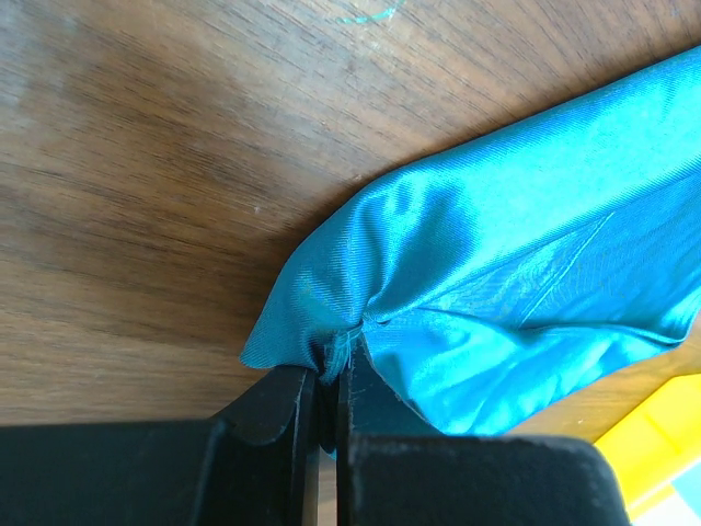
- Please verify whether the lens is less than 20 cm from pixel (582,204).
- Yes.
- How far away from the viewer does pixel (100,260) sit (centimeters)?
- I'd say 10.4 cm.
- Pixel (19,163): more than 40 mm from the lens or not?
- Yes.
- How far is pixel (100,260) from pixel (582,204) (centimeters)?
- Just about 14.9 cm.
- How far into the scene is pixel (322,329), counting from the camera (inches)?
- About 4.7 in from the camera.
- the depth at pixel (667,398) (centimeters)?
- It's 40.4 cm away.
